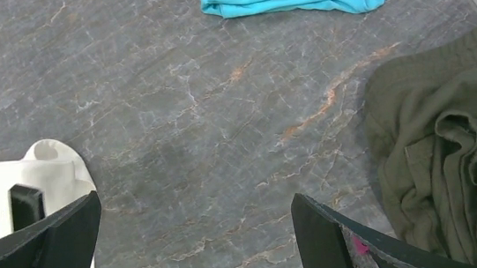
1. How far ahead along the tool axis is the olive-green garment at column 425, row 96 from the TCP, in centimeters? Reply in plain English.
Counting only the direction the gripper points, the olive-green garment at column 425, row 96 is ahead of the jaw tips by 14.9 cm.
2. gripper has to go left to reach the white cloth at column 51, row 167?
yes
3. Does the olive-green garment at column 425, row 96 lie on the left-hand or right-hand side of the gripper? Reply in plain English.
Relative to the gripper, the olive-green garment at column 425, row 96 is on the right.
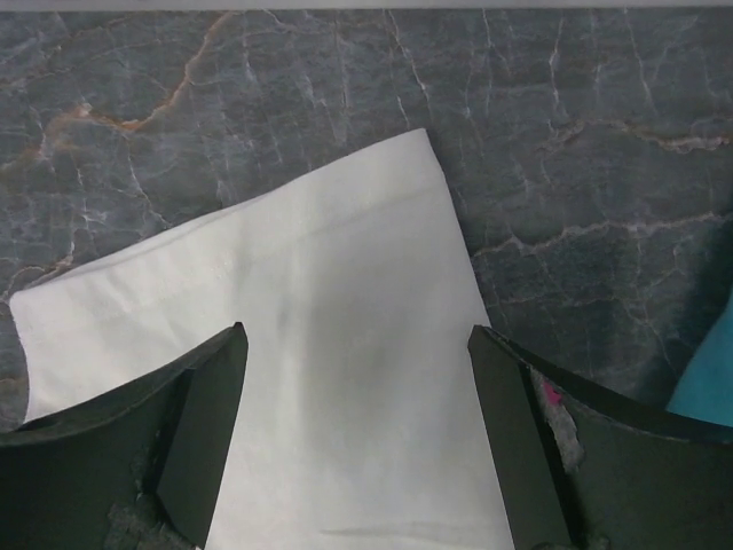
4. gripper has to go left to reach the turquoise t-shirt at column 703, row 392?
no
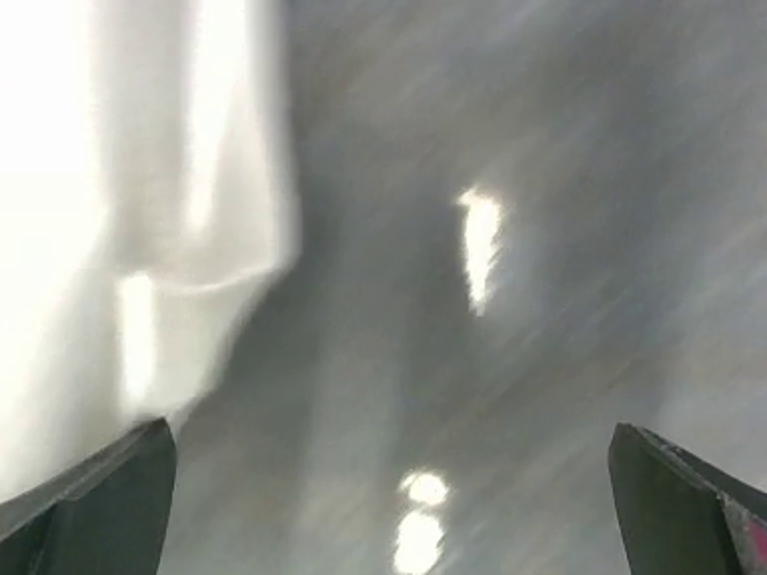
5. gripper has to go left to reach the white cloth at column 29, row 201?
yes
